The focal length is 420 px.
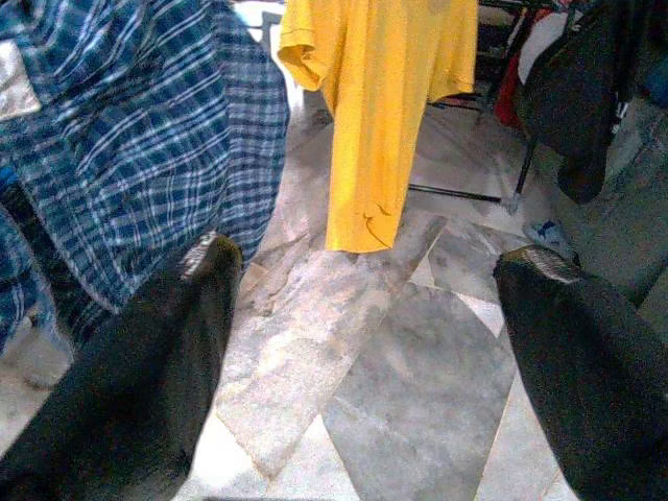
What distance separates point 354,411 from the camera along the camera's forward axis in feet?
2.519

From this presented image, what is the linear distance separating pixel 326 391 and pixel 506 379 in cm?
36.0

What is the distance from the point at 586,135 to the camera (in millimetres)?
667

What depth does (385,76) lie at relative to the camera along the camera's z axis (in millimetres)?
695

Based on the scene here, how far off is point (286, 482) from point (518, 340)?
2.323 ft

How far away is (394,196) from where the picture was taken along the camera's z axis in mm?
881

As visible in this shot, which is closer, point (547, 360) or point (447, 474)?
point (547, 360)

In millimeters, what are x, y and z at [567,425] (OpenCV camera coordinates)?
(40, 32, 72)

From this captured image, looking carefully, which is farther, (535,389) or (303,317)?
(303,317)

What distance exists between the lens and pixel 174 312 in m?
0.065

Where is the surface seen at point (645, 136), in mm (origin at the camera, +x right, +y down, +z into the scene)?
(616, -210, 828)

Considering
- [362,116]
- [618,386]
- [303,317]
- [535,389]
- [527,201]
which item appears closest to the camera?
[618,386]

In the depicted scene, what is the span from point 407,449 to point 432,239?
0.532 metres

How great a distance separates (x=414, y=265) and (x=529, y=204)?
0.439 metres

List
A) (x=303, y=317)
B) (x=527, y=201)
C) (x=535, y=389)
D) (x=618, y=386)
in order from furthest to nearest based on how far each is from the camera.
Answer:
(x=527, y=201)
(x=303, y=317)
(x=535, y=389)
(x=618, y=386)

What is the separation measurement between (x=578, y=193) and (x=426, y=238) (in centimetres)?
39.6

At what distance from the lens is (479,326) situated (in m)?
0.912

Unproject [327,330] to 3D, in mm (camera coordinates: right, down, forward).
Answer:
(-16, 184, 881)

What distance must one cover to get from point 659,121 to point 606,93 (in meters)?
0.281

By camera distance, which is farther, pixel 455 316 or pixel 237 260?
pixel 455 316

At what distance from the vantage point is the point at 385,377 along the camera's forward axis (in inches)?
32.21

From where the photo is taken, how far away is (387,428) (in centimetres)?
74.9

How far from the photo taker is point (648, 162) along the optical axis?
0.818 meters
